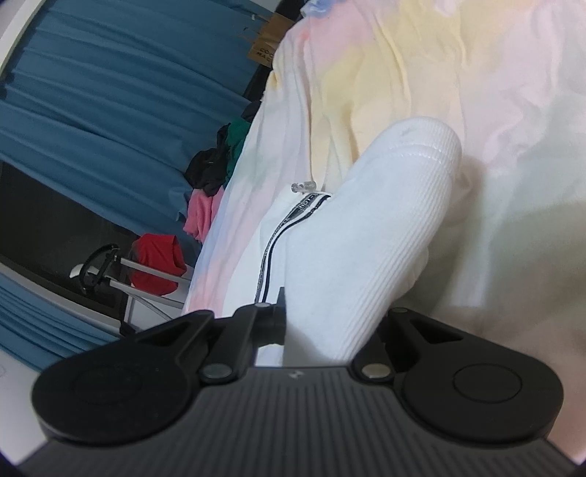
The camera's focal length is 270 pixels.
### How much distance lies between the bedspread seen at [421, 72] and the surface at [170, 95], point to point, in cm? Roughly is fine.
Around 156 centimeters.

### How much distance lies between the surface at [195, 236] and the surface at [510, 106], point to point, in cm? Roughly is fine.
Around 141 centimeters.

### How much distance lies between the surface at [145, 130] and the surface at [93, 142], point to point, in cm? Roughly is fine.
Around 35 centimeters.

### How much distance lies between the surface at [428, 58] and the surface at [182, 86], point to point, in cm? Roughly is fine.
Around 157 centimeters.

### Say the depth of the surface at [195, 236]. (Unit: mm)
I'd say 1356 millimeters.

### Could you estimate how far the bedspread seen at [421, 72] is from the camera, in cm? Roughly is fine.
Maybe 20 centimeters.

